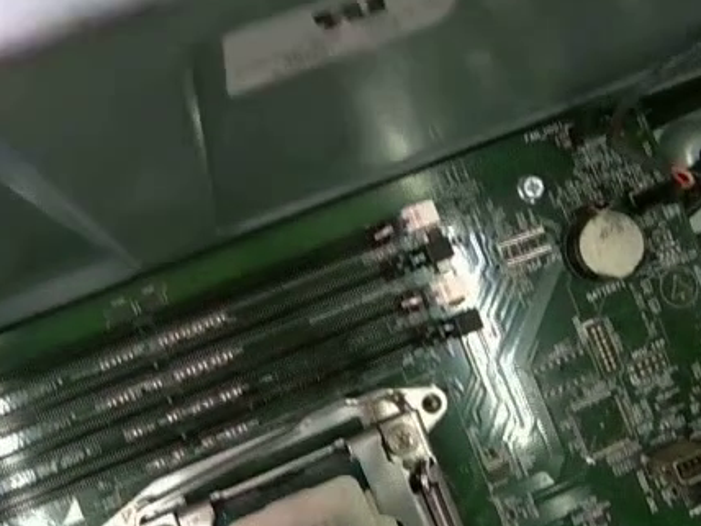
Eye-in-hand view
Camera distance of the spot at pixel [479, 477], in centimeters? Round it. 19
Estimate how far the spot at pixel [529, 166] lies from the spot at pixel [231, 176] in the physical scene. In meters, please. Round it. 0.11
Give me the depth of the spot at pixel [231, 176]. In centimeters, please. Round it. 12
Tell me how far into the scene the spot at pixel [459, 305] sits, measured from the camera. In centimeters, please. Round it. 18
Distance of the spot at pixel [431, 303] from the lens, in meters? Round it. 0.18
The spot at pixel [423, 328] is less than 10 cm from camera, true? No.
